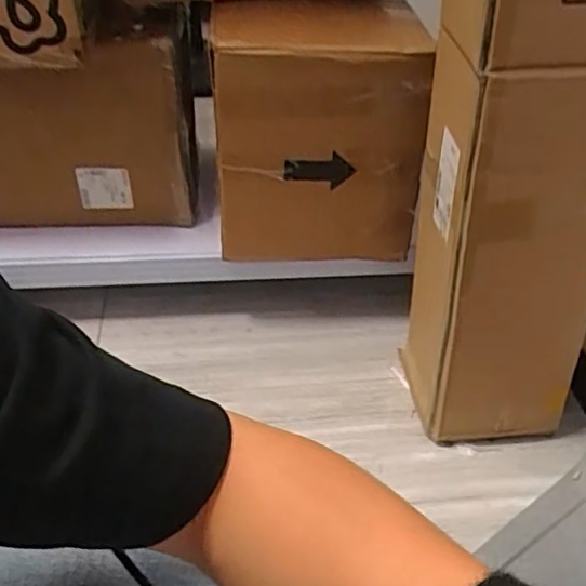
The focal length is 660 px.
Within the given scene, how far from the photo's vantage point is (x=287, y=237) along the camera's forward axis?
3.495 ft

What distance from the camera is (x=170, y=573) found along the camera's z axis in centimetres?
40.2

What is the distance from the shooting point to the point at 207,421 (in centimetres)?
31.7

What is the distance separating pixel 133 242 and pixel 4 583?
783mm

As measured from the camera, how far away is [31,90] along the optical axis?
1.04 m

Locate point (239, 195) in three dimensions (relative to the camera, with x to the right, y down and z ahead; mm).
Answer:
(-81, -151, 1057)

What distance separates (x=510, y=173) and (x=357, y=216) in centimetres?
33.7

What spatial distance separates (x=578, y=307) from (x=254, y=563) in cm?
61.8

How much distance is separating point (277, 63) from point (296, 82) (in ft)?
0.12

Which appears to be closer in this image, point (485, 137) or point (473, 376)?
point (485, 137)

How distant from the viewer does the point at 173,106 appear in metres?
1.04

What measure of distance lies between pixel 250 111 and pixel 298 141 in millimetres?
80

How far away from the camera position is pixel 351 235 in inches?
40.97

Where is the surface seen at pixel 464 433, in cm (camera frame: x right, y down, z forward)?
(25.0, 20.4, 94.0)

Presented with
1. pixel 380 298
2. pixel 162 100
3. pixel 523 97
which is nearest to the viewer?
pixel 523 97

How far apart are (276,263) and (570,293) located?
483 mm

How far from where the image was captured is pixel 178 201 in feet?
3.70

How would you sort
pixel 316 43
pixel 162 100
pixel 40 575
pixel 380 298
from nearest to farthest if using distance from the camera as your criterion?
pixel 40 575 → pixel 316 43 → pixel 162 100 → pixel 380 298

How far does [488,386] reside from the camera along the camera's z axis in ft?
2.89

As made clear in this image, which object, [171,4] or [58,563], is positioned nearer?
[58,563]

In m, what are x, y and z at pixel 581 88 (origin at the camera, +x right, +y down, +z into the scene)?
(0.297, -0.211, 0.673)

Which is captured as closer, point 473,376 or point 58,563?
point 58,563

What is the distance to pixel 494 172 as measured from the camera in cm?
71.2
